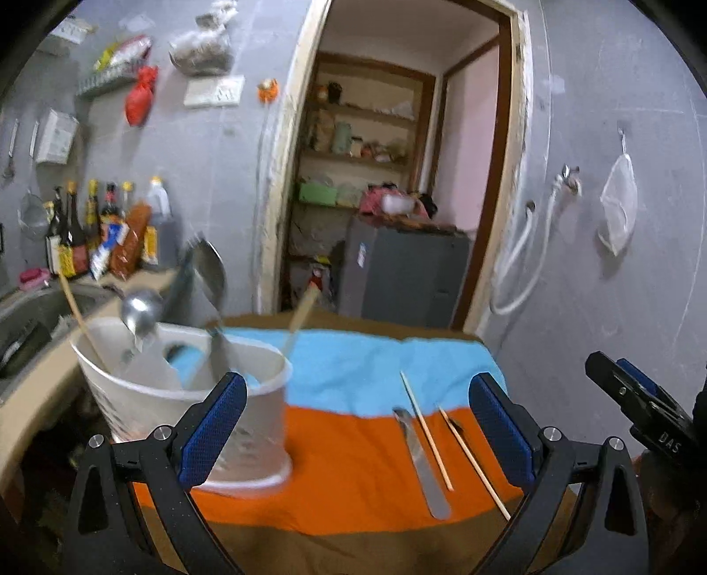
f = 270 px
**Range to the surface at <201, 176>? Answer in metres. Leave out the unit.**
0.593

**Give the depth of the surface at <382, 512> relative to the camera. Answer in metres. Leave out the unit.**
0.184

**is the surface at <359, 65> closer than 0.8 metres to the camera**
No

**What depth would a depth sensor at the camera report for the surface at <485, 466>? Answer in metres. Leave out the unit.**
0.241

**The surface at <359, 65> from the surface at <485, 466>, distance? Answer in metres. Leave out the unit.**
2.248

**Which of these two is further from the camera: the surface at <556, 306>, the surface at <410, 242>?**
surface at <410, 242>

